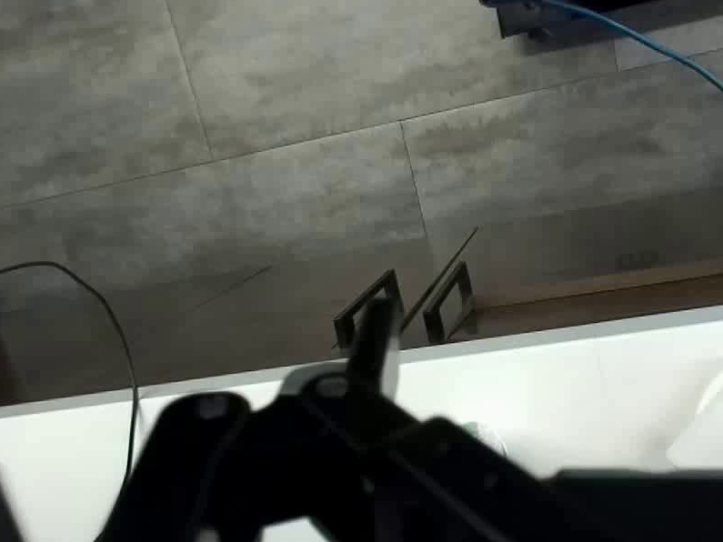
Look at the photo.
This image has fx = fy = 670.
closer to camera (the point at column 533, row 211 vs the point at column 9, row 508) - The point at column 9, row 508
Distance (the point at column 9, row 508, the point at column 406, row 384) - 0.50 m
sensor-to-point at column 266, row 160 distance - 1.54 m
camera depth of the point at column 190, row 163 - 1.60 m
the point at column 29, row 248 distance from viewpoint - 1.80 m
